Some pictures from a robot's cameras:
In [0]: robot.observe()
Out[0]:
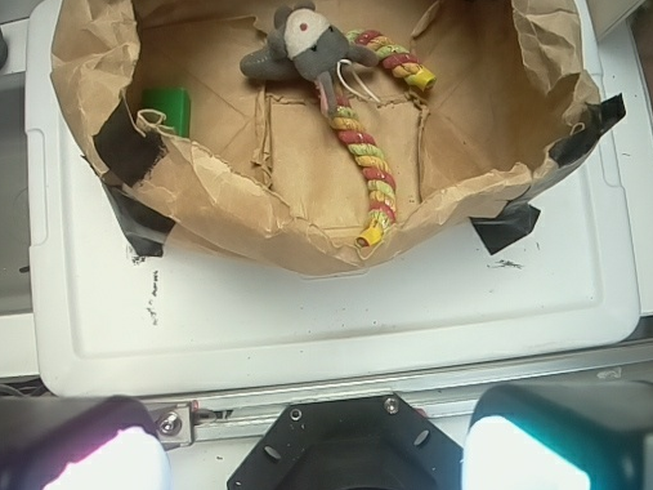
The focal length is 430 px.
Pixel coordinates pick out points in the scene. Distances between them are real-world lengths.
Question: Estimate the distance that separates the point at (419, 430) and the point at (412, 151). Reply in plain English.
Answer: 7.1 in or so.

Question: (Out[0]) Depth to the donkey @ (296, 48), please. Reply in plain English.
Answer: 10.2 in, roughly.

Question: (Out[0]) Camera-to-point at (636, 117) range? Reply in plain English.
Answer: It's roughly 12.3 in from the lens.

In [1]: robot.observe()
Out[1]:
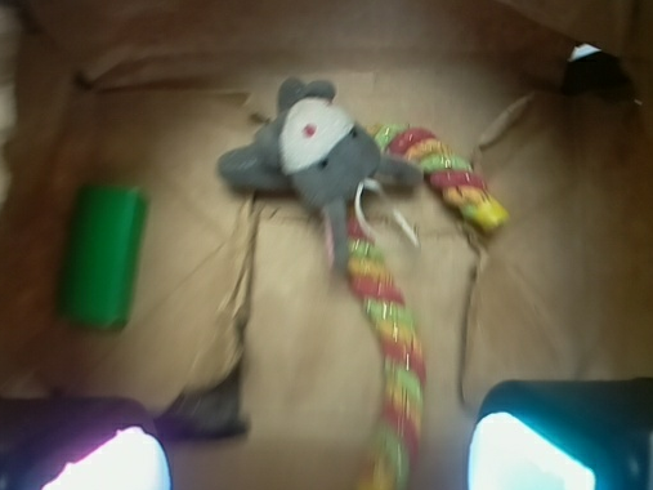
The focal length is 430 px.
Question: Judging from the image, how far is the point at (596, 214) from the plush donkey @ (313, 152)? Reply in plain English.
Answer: Close to 5.2 in.

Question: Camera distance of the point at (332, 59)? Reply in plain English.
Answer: I'd estimate 8.3 in.

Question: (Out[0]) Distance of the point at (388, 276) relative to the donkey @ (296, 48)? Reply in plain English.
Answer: Roughly 6.1 in in a straight line.

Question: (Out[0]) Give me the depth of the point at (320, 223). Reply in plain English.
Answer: 11.3 in or so.

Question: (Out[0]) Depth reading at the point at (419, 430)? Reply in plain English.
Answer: 9.8 in.

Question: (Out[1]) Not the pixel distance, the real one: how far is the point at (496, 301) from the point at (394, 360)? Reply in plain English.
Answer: Approximately 2.2 in.

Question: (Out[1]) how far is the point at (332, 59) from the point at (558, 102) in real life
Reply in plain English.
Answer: Approximately 4.3 in.

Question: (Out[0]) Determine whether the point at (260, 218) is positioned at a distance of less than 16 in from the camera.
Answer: Yep

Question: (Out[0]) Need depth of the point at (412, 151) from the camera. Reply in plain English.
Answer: Close to 11.7 in.

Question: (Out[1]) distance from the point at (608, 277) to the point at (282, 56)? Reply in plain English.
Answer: Approximately 7.1 in.

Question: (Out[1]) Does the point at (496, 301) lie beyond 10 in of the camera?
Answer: Nope

